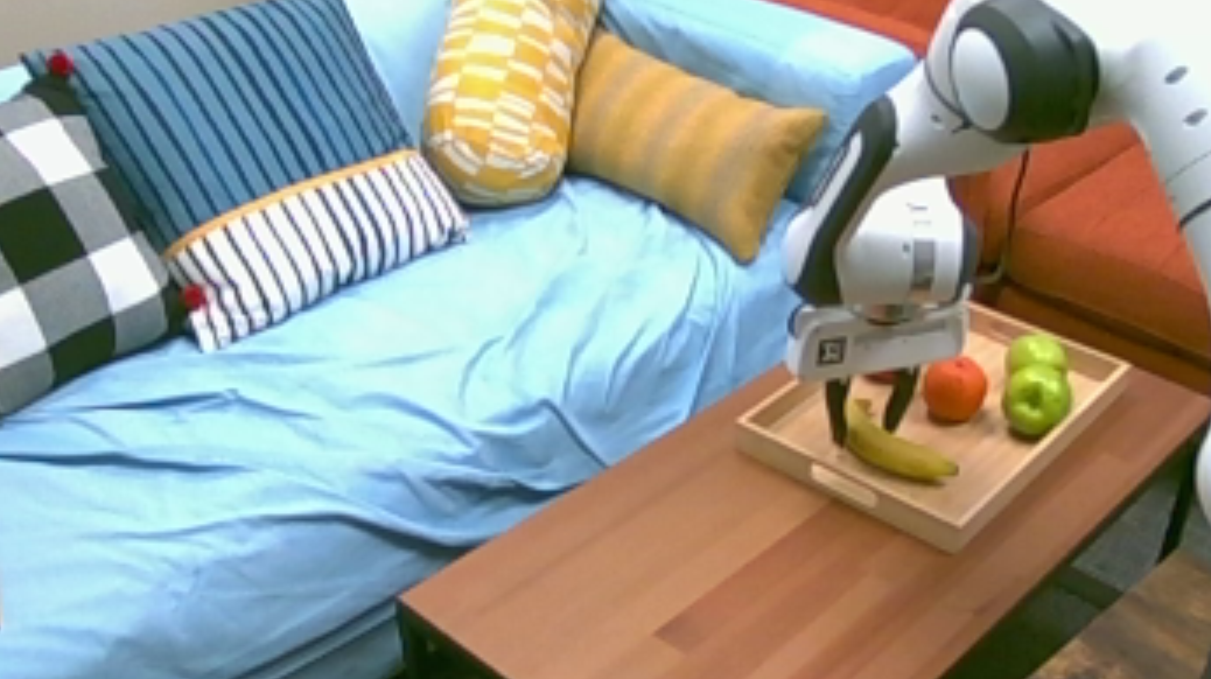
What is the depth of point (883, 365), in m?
1.47
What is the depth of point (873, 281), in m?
1.27
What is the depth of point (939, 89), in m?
1.10
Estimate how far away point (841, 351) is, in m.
1.44
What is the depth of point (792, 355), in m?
1.45
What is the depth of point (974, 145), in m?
1.10
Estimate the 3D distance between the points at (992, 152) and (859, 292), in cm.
21.1
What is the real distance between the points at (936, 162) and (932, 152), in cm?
1.1
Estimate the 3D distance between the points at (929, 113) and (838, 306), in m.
0.23
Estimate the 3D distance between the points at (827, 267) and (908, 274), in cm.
8.0
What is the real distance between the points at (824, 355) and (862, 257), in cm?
19.8
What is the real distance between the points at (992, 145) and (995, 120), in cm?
2.8
